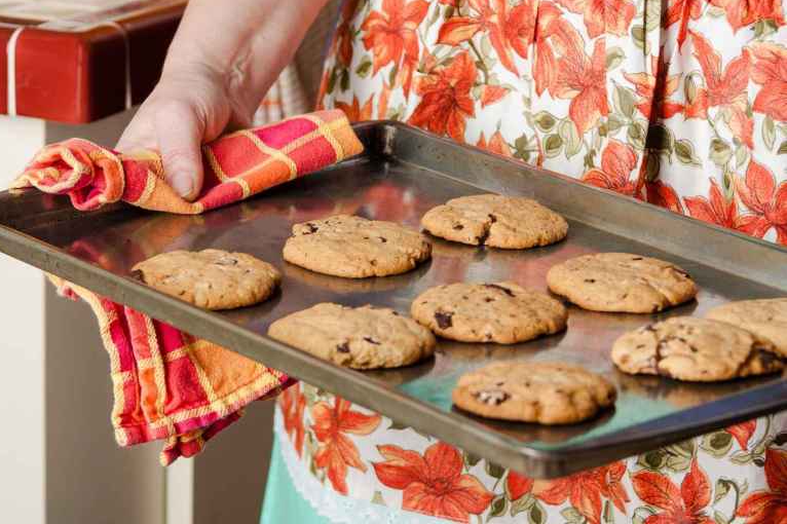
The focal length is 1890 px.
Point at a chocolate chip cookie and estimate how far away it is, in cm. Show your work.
Position in the image: (355, 336)
Opposite edges: (269, 326), (434, 344)
Size in the image = √((434 − 269)² + (344 − 326)²) = 166 px
True size ≈ 7.8 cm
Distance = focal length × true size / size in the image = 1890 × 7.8 / 166 = 88.8 cm
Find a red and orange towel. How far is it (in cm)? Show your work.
Position in the image: (162, 351)
Opposite edges: (162, 462), (212, 142)
Size in the image = √((212 − 162)² + (462 − 142)²) = 324 px
True size ≈ 17.2 cm
Distance = focal length × true size / size in the image = 1890 × 17.2 / 324 = 100.3 cm
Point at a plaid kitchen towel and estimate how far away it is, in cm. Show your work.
Position in the image: (219, 162)
Opposite edges: (9, 187), (361, 144)
Size in the image = √((361 − 9)² + (187 − 144)²) = 355 px
True size ≈ 19.8 cm
Distance = focal length × true size / size in the image = 1890 × 19.8 / 355 = 105.4 cm
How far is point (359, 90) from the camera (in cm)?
116.6
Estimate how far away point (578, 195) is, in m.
1.052
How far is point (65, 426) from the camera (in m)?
1.295
